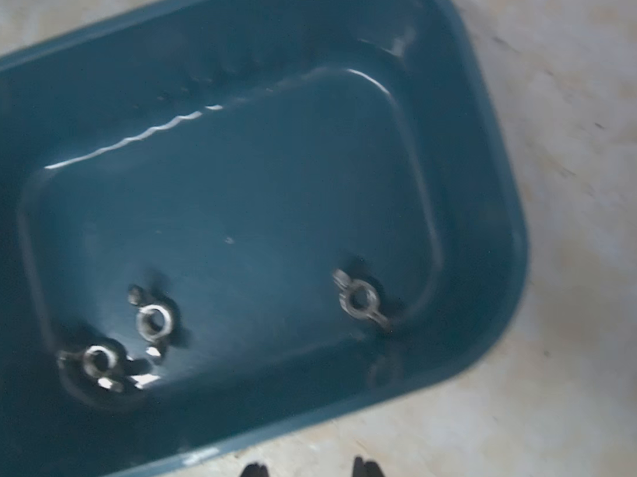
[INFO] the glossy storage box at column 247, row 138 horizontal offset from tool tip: 4 cm to the left
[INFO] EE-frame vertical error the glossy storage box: 4 cm up
